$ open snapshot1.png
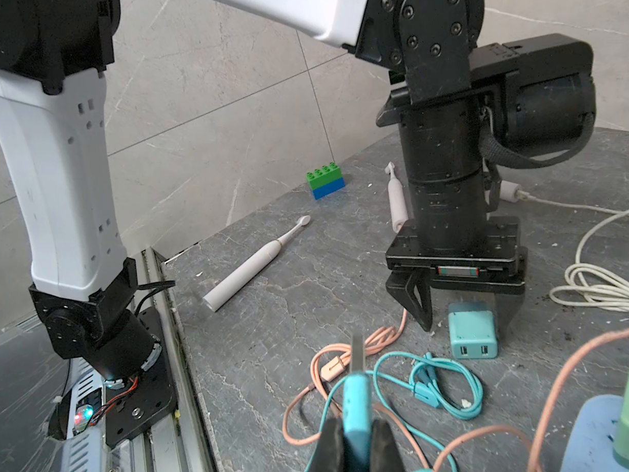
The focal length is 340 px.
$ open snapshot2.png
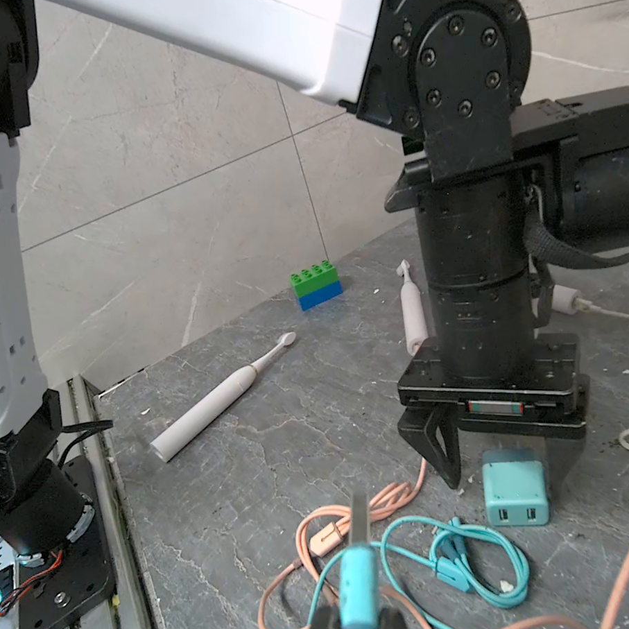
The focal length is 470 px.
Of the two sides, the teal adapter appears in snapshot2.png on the right.
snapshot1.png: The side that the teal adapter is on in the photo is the right.
